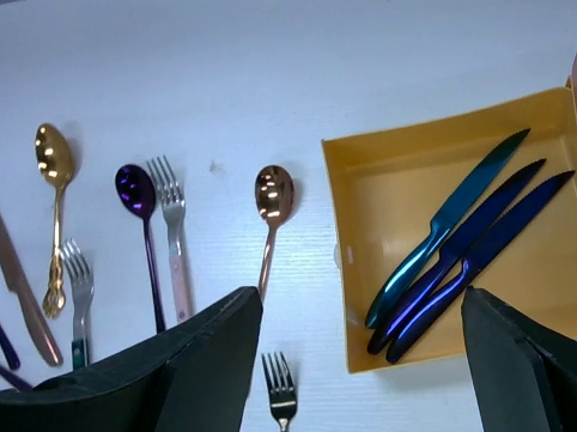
The left/right gap between the gripper fingers and the purple spoon at x=135, y=188 measures two hundred nineteen millimetres left.
The approach-axis offset between the TCP and the teal knife at x=480, y=176 is two hundred seventeen millimetres.
Horizontally, the teal knife at x=480, y=176 is offset from the gripper to the right.
